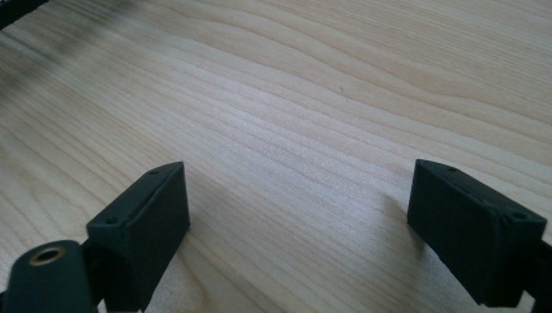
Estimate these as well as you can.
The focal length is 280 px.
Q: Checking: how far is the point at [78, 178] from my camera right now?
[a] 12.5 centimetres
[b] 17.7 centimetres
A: a
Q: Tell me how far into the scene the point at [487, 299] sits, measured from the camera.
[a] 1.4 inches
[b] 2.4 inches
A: b
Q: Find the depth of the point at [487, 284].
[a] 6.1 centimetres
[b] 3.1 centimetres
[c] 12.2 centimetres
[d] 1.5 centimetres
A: a
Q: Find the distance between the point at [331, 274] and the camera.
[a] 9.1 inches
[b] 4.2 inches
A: b
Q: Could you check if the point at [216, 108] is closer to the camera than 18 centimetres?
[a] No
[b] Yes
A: b
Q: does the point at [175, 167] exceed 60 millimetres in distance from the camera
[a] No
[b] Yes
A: b
